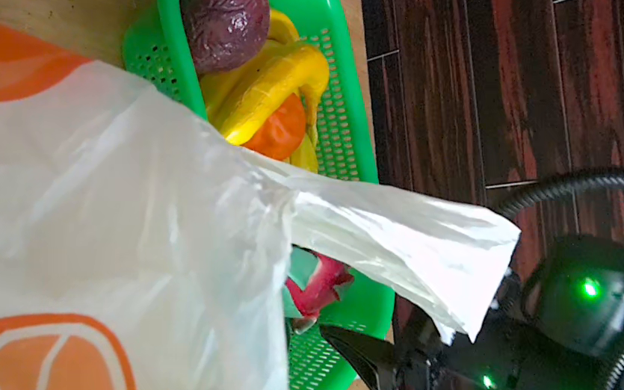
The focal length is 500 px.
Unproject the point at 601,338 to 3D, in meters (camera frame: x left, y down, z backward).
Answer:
(-0.184, 0.087, -0.348)

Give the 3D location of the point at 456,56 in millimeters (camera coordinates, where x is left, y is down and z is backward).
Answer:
(-212, -194, -792)

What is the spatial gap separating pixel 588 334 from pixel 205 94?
1.009 ft

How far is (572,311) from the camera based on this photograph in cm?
35.1

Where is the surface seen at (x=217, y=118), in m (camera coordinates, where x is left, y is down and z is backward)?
(0.073, -0.054, -0.377)

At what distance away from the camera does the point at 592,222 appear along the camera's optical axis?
2.318 feet

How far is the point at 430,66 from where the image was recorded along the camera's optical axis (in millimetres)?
814

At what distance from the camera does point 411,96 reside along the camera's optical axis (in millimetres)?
828

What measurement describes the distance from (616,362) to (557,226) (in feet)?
1.34

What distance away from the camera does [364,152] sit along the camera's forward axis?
0.55m

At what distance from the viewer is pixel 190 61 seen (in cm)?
33.1

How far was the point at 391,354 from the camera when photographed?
0.41 meters

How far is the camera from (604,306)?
0.34 meters

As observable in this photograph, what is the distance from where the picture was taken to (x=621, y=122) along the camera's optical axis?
692mm

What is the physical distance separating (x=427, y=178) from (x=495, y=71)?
0.17m
